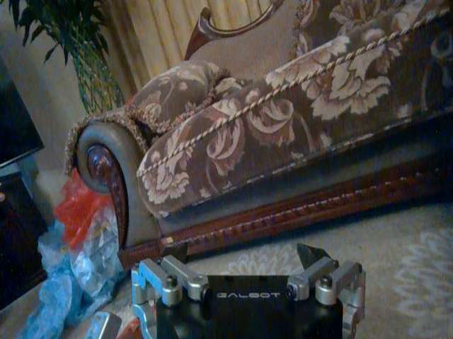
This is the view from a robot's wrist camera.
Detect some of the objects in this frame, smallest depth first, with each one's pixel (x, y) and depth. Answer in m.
- floral cushion: [381, 75]; 0.559 m
- brown floral sofa: [309, 111]; 0.624 m
- red plastic bag: [79, 204]; 1.157 m
- green bamboo plant: [75, 26]; 1.722 m
- black television: [20, 138]; 1.826 m
- black cabinet: [21, 223]; 1.869 m
- beige curtain: [146, 38]; 2.285 m

